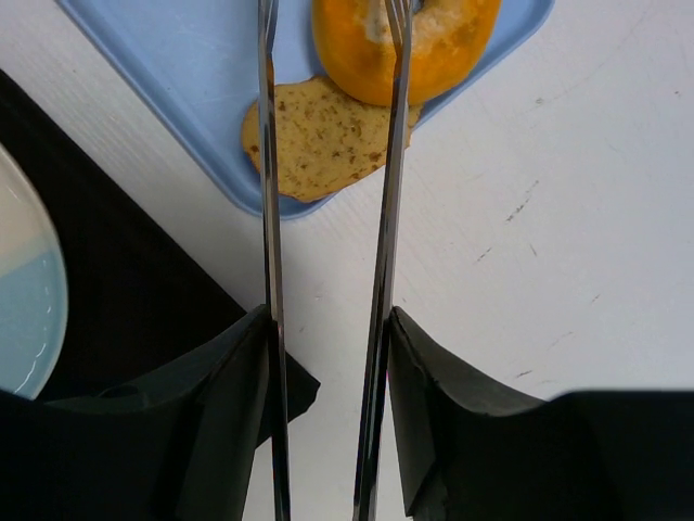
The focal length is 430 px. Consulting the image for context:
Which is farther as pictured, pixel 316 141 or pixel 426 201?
pixel 426 201

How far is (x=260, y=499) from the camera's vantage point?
288 millimetres

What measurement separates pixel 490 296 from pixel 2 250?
278 millimetres

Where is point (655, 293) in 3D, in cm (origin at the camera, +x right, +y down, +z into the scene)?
(24.9, 2.1, 33.9)

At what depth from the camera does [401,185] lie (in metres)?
0.25

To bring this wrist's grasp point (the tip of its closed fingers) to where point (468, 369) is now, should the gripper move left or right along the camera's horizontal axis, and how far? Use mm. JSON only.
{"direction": "right", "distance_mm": 33}

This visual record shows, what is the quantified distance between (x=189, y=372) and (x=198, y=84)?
16.9cm

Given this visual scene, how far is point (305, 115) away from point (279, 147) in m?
0.02

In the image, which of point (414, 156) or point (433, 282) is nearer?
point (414, 156)

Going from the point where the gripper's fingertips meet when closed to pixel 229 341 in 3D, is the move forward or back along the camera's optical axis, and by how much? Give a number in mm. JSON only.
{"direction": "back", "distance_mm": 43}

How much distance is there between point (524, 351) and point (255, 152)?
24.0cm

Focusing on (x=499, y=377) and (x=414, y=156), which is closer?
(x=414, y=156)

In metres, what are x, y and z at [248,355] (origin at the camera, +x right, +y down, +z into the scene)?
(-0.026, 0.023, 0.111)

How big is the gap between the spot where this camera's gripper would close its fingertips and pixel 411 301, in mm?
137

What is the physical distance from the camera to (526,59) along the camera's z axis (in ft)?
0.83

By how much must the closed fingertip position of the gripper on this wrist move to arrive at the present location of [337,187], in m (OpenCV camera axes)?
(0.002, -0.055, 0.057)

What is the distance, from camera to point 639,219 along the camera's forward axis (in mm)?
312

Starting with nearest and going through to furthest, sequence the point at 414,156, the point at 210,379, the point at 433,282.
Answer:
1. the point at 210,379
2. the point at 414,156
3. the point at 433,282

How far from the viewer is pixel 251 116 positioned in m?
0.20

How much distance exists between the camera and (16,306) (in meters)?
0.20

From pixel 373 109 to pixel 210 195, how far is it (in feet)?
0.32

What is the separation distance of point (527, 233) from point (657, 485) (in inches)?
10.99

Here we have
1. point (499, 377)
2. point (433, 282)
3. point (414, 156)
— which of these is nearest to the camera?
point (414, 156)

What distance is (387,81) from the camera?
0.20 metres

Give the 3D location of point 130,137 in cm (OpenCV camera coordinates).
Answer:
(-10.7, -6.4, 20.7)

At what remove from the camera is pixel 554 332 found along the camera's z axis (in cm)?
32.0

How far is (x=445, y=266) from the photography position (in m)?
0.28
